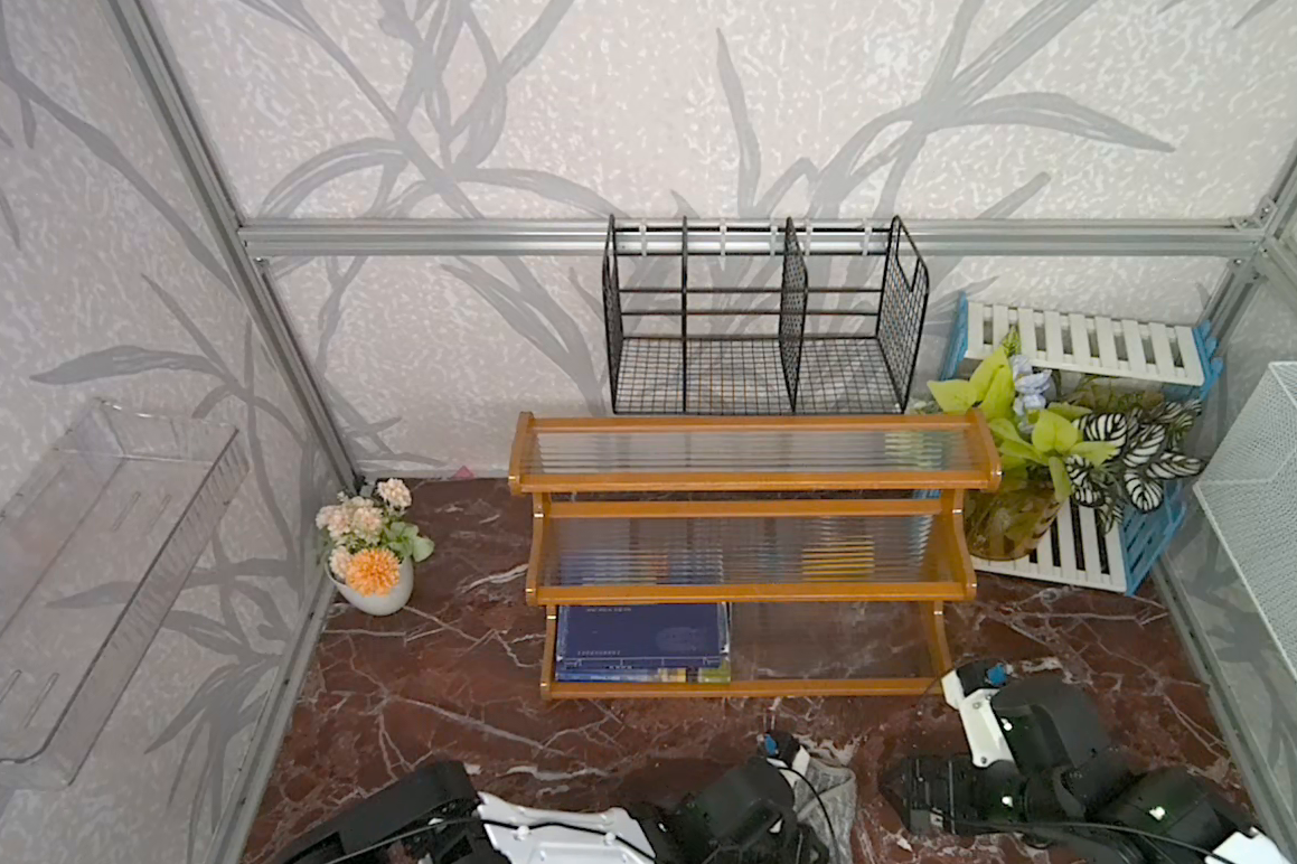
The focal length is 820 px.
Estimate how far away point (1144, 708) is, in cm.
98.9
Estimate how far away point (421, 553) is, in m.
1.04
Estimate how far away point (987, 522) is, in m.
1.12
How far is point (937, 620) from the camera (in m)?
1.02
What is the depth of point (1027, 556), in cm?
111.7
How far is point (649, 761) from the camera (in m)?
0.94
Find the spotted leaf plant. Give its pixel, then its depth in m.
(1149, 456), 0.899 m
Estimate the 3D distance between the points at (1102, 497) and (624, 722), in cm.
59.4
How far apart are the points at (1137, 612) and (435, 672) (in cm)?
90.6
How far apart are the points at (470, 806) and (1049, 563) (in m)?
0.87
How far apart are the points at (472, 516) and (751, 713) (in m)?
0.51
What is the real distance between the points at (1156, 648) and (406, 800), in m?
0.94
